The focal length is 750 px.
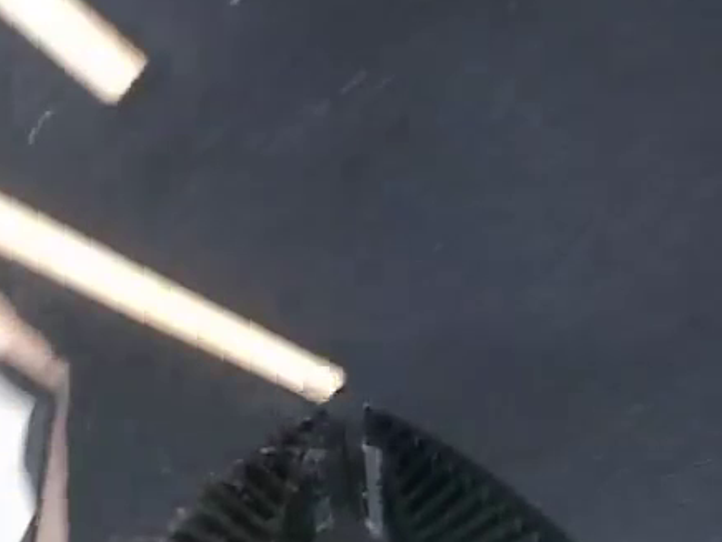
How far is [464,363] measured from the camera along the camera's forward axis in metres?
0.171

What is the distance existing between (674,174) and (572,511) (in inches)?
3.63

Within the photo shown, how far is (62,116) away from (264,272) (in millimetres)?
47

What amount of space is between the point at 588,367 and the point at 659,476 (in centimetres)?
4.3

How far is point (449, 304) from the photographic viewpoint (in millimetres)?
164

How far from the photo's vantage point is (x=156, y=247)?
152 mm

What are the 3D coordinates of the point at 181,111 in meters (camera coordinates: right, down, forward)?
(-0.033, -0.029, 0.141)

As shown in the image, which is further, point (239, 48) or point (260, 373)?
point (260, 373)

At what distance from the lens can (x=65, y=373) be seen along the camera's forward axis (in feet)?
0.525

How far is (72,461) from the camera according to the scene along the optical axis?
0.559 feet

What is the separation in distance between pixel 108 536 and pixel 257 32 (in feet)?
0.398

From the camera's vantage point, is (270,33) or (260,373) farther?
(260,373)

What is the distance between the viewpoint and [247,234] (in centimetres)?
15.2

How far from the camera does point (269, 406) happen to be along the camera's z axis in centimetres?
17.0

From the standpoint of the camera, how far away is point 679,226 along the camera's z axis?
0.163 metres

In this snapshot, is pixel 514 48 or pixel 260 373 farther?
pixel 260 373

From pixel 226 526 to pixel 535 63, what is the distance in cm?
10.1

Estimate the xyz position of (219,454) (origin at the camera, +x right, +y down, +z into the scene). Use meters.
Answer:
(-0.033, 0.042, 0.174)

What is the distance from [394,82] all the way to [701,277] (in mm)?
84

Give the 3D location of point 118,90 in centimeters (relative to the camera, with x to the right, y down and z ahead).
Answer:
(-4.3, -3.2, 13.9)

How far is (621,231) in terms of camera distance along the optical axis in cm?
16.2
